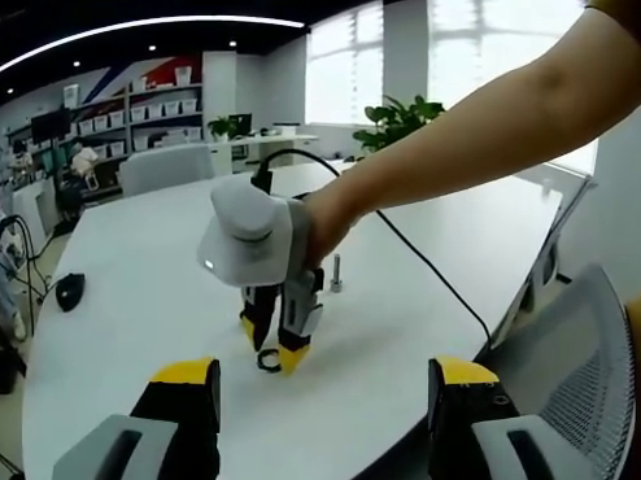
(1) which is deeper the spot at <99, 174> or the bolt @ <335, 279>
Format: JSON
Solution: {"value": "spot at <99, 174>"}
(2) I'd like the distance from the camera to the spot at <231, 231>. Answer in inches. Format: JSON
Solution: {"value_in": 6.8}
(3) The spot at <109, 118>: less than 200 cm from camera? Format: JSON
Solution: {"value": false}
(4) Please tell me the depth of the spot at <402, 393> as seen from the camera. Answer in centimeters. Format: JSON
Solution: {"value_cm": 24.9}
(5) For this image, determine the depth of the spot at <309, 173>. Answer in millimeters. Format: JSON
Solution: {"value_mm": 1239}
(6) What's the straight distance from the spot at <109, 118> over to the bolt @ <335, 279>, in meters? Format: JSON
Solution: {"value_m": 5.416}
